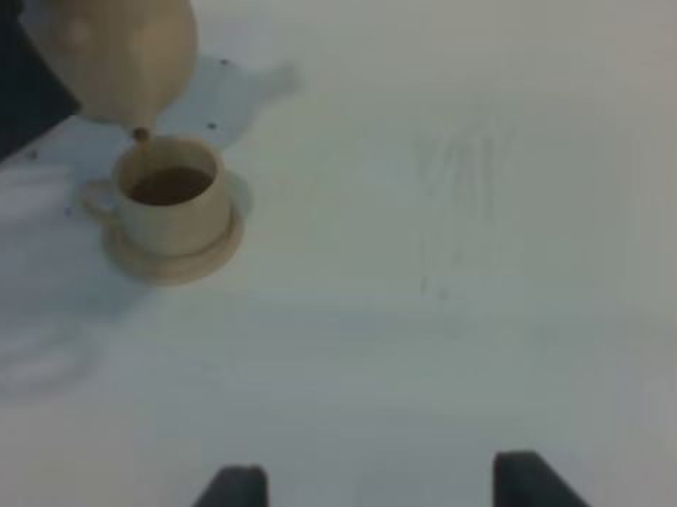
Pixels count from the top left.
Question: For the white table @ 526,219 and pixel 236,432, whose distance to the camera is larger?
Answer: the white table @ 526,219

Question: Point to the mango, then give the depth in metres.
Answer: not in frame

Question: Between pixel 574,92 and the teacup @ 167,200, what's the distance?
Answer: 0.260 m

